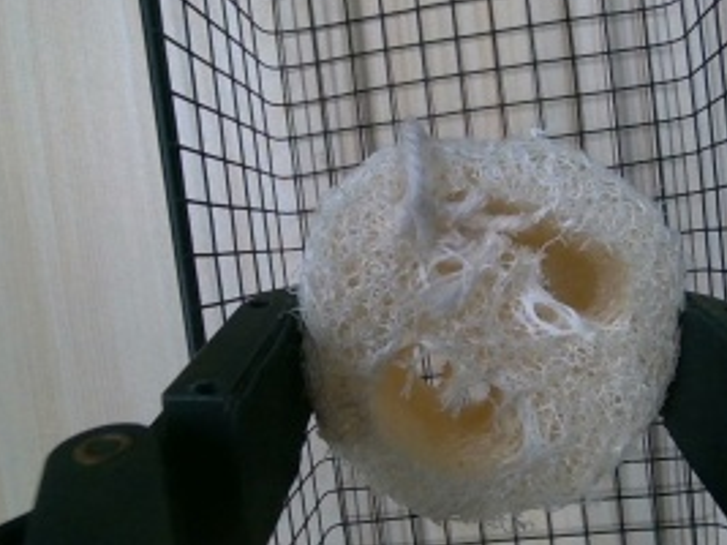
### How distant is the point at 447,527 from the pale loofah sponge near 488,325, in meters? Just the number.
0.174

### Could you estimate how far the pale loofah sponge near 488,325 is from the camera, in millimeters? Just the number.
72

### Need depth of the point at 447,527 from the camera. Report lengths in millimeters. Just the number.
220

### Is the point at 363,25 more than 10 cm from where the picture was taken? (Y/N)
Y

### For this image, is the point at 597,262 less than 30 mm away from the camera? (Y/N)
N

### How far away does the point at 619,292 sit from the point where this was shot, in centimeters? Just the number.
7.1

